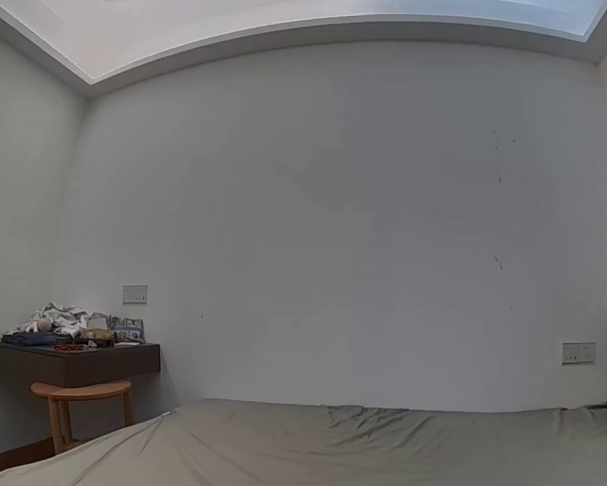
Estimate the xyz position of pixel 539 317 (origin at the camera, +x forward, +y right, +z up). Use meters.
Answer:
(1.292, 1.002, -0.293)

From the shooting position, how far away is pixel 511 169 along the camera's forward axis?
1.47m

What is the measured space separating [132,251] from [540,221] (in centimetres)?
207.1

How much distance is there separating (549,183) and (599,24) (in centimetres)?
95.1

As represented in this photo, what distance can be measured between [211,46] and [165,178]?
0.81 meters

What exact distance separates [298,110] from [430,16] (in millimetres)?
842

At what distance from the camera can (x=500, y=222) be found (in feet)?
4.70

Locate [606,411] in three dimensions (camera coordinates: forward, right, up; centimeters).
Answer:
(101.1, 124.7, -67.0)

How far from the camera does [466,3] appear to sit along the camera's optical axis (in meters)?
1.64

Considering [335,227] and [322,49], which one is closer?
[335,227]

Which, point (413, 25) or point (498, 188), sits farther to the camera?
point (413, 25)

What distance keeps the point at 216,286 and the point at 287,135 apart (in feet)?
2.65

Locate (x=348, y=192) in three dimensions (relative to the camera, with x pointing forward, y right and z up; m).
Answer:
(1.644, 0.200, 0.231)

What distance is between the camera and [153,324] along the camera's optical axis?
1.79m

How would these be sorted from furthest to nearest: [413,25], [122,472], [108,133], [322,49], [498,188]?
[108,133]
[322,49]
[413,25]
[498,188]
[122,472]

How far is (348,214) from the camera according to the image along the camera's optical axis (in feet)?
5.32

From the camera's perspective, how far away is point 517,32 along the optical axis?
1.49m

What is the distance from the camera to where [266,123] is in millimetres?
1849

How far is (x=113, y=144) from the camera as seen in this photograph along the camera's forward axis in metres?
2.15

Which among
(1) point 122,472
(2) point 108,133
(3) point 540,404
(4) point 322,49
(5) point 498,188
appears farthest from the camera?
(2) point 108,133

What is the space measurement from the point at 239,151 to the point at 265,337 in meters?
0.94

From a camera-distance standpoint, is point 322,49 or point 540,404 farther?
point 322,49

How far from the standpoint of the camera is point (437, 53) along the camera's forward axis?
1.71 m
